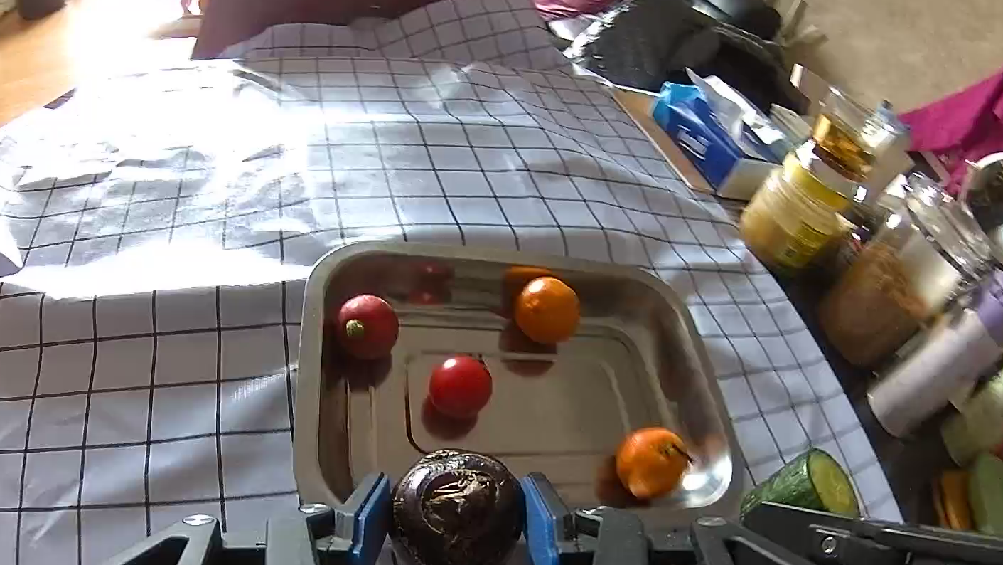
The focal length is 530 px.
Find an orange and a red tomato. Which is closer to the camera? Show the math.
Orange: at (547, 310), depth ≈ 31.4 cm
Red tomato: at (460, 381), depth ≈ 27.4 cm
Comparison: 27.4 < 31.4
Answer: red tomato
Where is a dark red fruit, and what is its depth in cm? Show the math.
Location: (366, 323)
Opposite edges: (367, 294), (367, 359)
Span in pixels = 359 - 294 = 65 px
Actual span ≈ 3.5 cm
Distance = focal length · actual span / span in pixels = 530 · 3.5 / 65 = 28.5 cm
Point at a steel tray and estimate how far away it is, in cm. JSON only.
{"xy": [634, 368], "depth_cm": 34.2}
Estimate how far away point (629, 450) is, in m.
0.28
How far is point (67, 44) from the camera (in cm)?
182.3
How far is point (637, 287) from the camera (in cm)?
34.8
